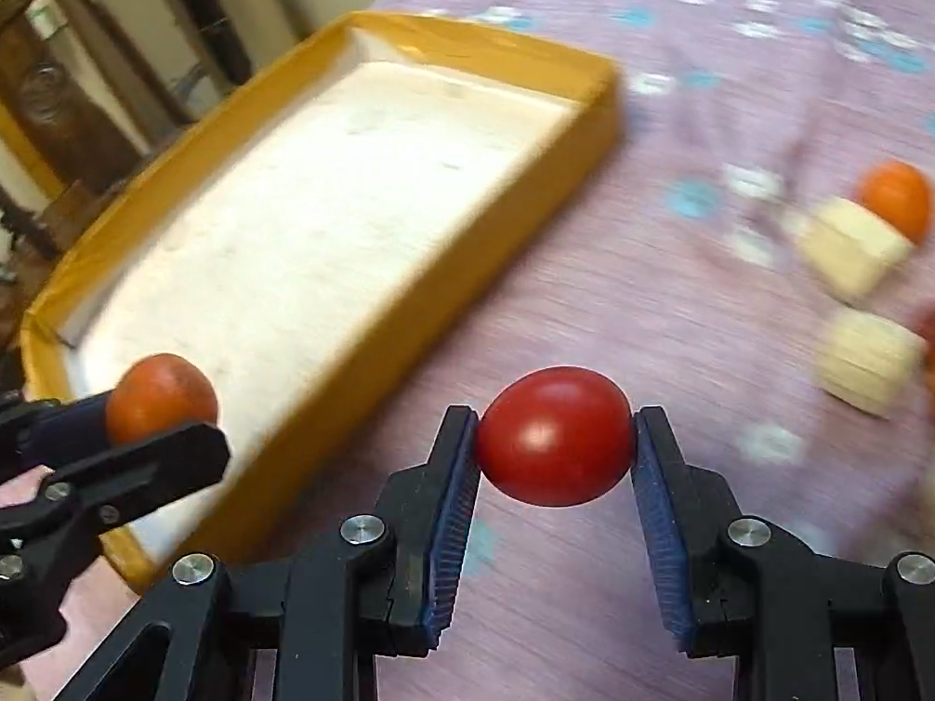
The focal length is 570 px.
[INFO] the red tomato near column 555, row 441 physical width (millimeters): 31
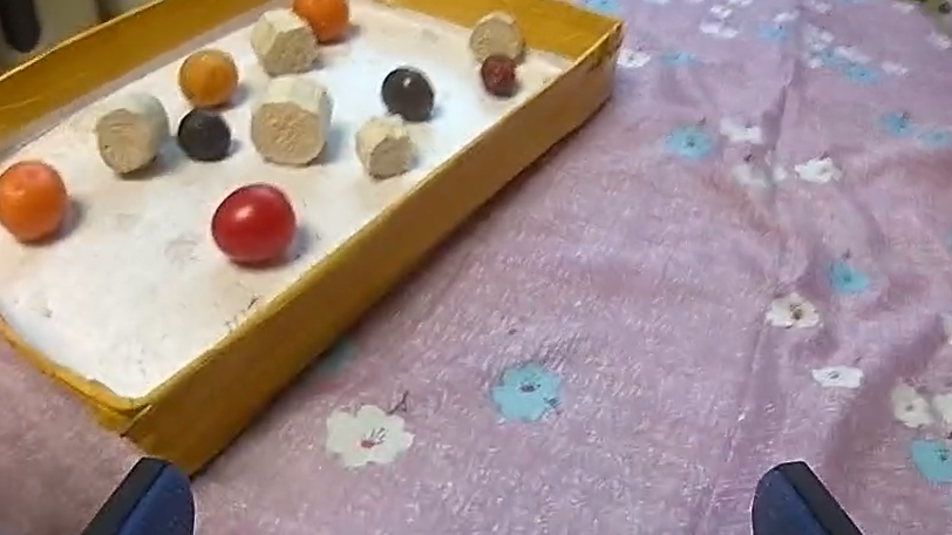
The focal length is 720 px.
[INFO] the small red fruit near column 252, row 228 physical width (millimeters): 31
